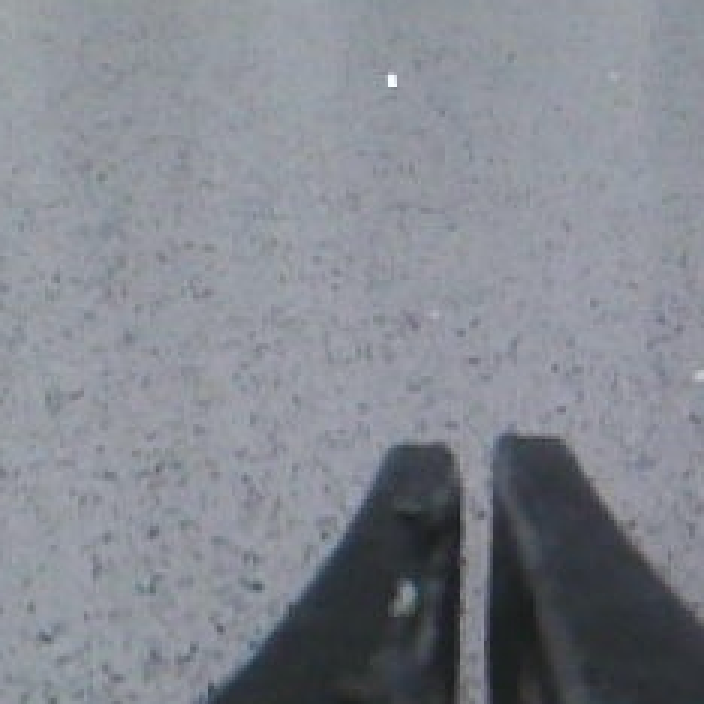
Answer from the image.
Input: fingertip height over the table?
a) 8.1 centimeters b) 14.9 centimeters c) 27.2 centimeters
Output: a) 8.1 centimeters
